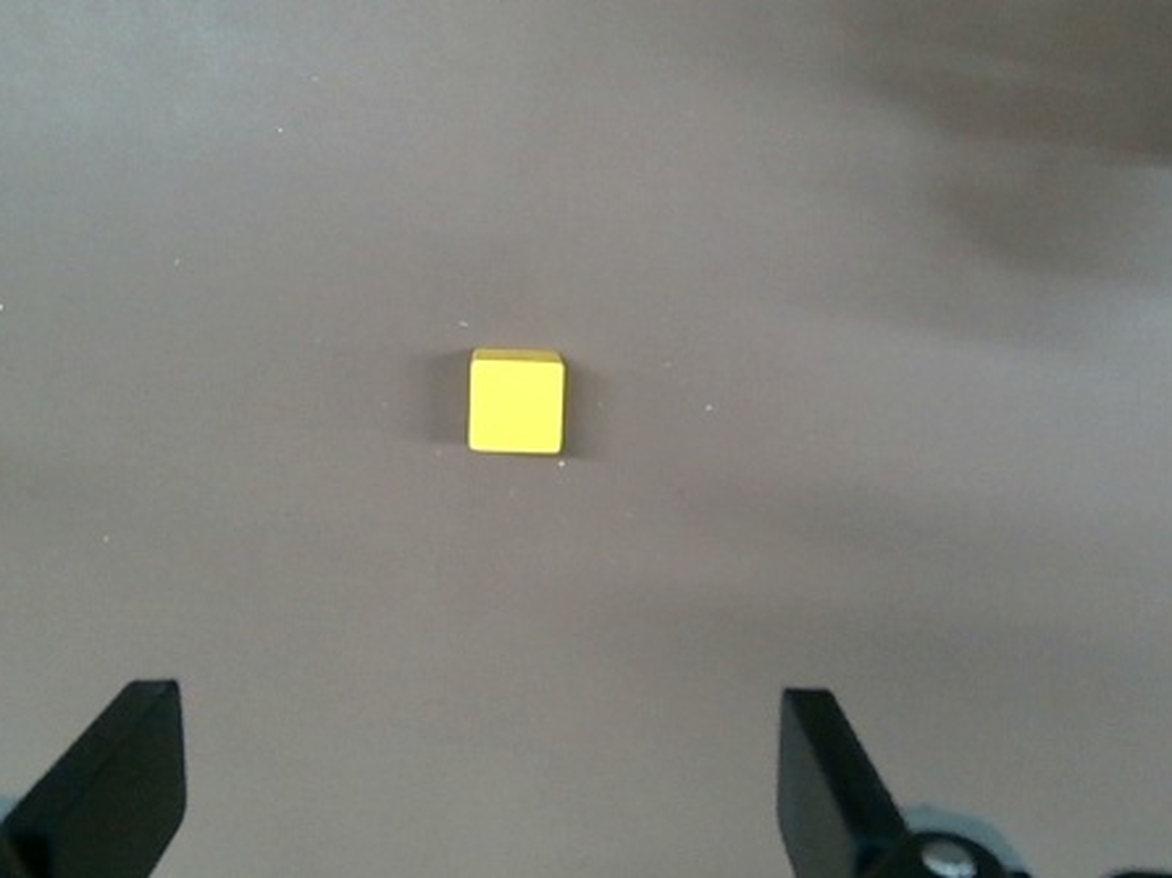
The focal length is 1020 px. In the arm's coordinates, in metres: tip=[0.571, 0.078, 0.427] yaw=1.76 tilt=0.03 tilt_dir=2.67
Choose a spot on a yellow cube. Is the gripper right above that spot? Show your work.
Yellow cube: at (513, 385)
Spot straight below the gripper: (519, 387)
Offset right in the picture ≈ -0.003 m
Offset up in the picture ≈ 0.001 m
Picture right, in the arm's axes = (cos(yaw), sin(yaw)) = (cos(1.76), sin(1.76)) = (-0.188, 0.982)
Picture up, in the arm's axes = (-sin(yaw), cos(yaw)) = (-0.982, -0.188)
Move = offset right · picture right + offset up · picture up = -0.003 · (-0.188, 0.982) + 0.001 · (-0.982, -0.188) = (0.000, -0.003) m
New position = tip + move = (0.571, 0.078) + (0.000, -0.003) = (0.571, 0.075) m
Length of the move = √(0.000² + (-0.003)²) = 0.003 m
Lined up (within 0.02 m)? 0.003 < 0.02, so yes
